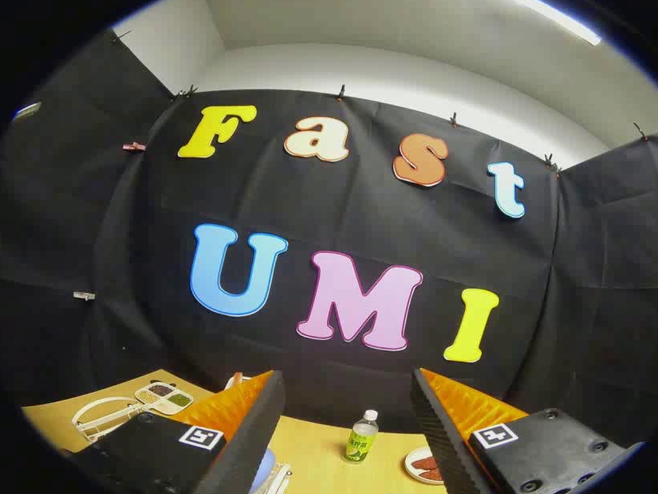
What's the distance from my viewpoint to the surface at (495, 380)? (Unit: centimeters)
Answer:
It's about 71.4 centimeters away.
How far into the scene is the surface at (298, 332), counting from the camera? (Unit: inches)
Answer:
Maybe 29.3 inches.
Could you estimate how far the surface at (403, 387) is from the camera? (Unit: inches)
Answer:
About 28.0 inches.
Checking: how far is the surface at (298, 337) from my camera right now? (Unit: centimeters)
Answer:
Around 74.3 centimeters.
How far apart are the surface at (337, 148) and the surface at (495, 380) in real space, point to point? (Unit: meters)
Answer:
About 1.145 meters.
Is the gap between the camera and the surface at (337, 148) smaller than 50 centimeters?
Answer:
nope
